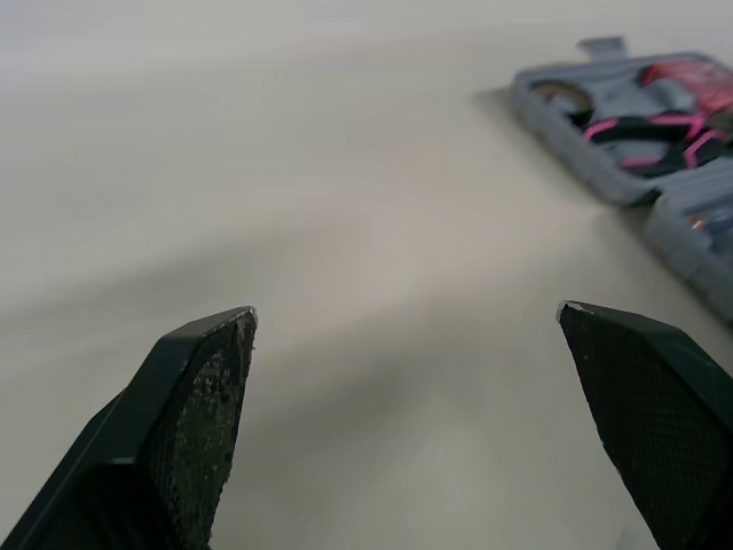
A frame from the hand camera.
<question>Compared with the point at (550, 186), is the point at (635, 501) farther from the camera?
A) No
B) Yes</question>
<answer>A</answer>
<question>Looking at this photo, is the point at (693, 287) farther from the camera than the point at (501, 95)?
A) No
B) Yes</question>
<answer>A</answer>
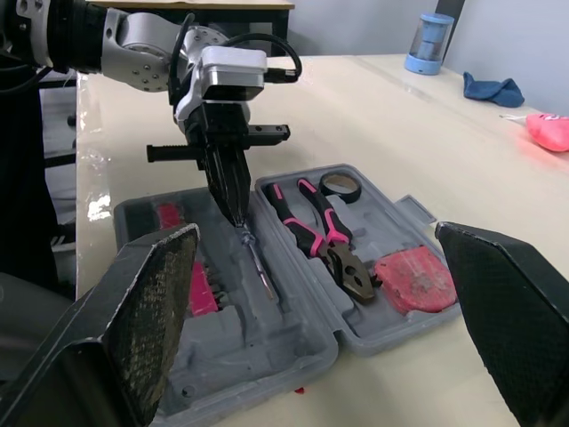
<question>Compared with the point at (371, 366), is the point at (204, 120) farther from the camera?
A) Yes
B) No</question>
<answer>A</answer>
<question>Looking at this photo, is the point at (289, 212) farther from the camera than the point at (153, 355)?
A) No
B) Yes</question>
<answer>B</answer>
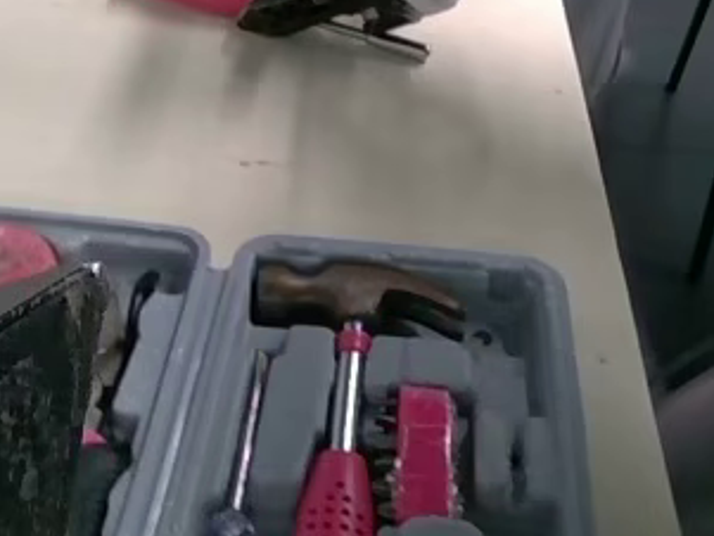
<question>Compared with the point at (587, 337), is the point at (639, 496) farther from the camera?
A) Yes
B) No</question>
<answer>B</answer>
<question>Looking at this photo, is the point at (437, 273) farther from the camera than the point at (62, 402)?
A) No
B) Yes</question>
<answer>B</answer>
